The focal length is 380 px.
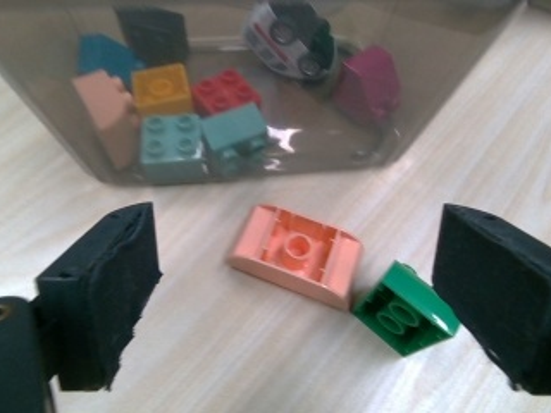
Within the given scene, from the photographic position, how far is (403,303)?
0.489 ft

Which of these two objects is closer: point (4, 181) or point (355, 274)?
point (355, 274)

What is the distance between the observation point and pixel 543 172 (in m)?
0.239

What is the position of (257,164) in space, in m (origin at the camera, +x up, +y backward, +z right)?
(0.023, -0.208, -0.010)

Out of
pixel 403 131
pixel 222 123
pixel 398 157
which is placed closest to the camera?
pixel 222 123

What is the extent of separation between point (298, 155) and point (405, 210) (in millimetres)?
70

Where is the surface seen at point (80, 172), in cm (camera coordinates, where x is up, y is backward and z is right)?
(2.0, -21.8, -11.6)

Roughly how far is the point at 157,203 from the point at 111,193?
2.9cm

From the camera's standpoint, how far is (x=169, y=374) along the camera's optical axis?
16.7 cm

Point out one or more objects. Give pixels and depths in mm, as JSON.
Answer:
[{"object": "smoky translucent bin", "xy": [28, 78], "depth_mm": 135}, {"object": "glossy green brick", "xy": [403, 308], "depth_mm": 159}, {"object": "salmon-pink brick", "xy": [295, 253], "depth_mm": 184}]

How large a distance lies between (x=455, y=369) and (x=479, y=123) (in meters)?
0.165

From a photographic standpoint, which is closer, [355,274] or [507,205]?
[355,274]

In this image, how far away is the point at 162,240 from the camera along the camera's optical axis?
0.656ft

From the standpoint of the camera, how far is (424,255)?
0.673 ft

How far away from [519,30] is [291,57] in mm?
278

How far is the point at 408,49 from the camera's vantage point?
0.473 ft

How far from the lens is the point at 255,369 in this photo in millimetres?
171

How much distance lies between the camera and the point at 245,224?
0.189 metres
